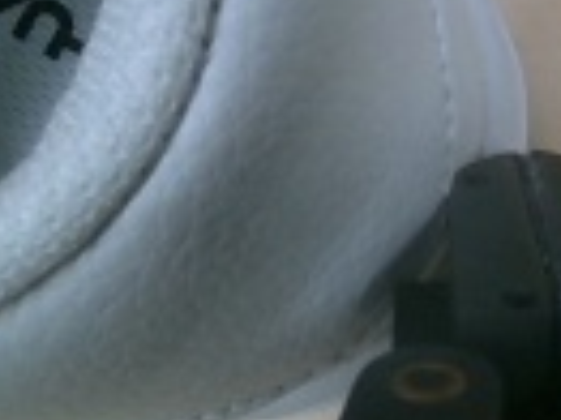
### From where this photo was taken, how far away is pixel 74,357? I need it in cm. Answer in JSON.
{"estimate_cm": 7.4}

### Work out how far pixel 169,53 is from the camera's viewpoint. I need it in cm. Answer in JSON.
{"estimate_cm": 6.6}

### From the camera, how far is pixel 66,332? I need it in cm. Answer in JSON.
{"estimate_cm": 7.2}

